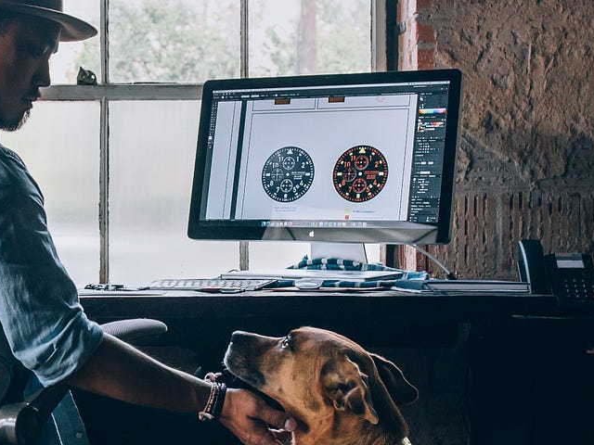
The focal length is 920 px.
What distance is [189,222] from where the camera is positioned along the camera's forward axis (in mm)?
2334

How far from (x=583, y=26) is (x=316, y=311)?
4.47 ft

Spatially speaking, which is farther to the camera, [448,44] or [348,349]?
[448,44]

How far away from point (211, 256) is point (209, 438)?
637mm

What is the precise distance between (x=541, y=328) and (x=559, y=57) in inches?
38.5

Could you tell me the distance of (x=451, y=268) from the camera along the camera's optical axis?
265 cm

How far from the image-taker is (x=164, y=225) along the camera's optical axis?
9.05ft

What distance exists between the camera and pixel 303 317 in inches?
73.2

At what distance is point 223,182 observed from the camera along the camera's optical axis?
231 centimetres

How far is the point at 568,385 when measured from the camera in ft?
6.63

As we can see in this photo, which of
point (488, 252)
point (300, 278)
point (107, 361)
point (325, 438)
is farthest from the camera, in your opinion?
point (488, 252)

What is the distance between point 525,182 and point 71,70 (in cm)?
136

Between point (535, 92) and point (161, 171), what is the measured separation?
1.10 meters

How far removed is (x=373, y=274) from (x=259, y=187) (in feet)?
1.17

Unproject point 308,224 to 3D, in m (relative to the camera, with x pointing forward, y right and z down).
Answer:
(2.26, 0.03, 0.01)

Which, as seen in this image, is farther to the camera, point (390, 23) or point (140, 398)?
point (390, 23)

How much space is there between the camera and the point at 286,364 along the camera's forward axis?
61.4 inches

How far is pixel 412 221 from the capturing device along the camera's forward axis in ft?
7.25

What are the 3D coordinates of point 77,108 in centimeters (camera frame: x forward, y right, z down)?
(271, -66, -35)

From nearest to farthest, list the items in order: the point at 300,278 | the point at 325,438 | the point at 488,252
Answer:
the point at 325,438, the point at 300,278, the point at 488,252

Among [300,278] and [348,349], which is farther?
[300,278]

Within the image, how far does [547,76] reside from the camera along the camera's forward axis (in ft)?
8.79

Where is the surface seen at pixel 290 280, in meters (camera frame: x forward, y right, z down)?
(2.10, -0.02, 0.13)
